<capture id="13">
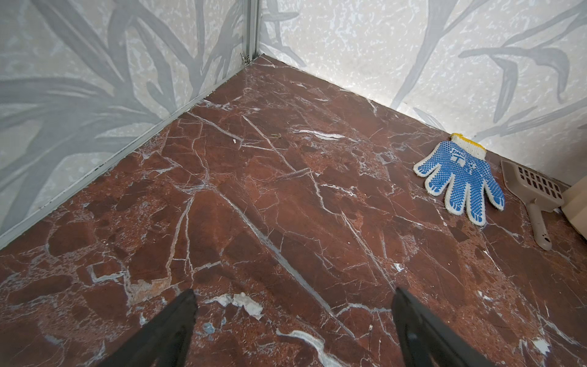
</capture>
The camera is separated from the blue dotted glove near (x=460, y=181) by 37.1 centimeters.
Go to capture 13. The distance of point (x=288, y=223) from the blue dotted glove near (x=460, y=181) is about 33.2 centimeters.
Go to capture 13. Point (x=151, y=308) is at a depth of 18.4 centimeters.
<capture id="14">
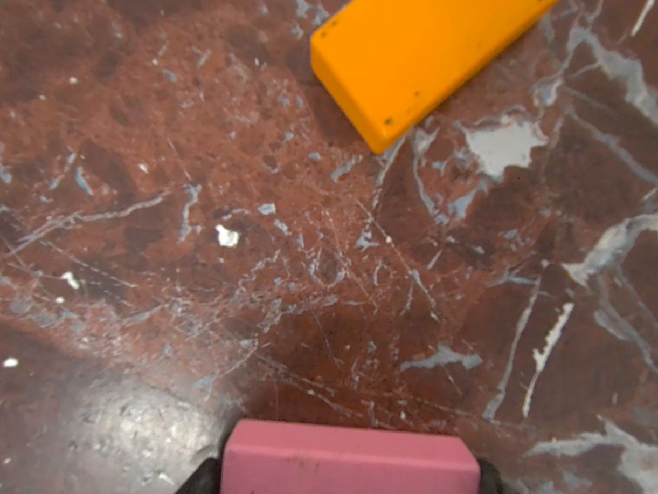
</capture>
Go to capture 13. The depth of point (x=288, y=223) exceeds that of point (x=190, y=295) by 16.9 centimeters.
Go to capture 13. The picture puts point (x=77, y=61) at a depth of 24.0 centimeters.
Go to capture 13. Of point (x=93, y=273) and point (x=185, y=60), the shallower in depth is point (x=93, y=273).
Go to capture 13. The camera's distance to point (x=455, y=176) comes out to 37.5 centimeters.
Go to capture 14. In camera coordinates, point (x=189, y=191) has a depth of 9.9 centimeters.
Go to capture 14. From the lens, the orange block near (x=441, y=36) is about 8.6 centimeters away.
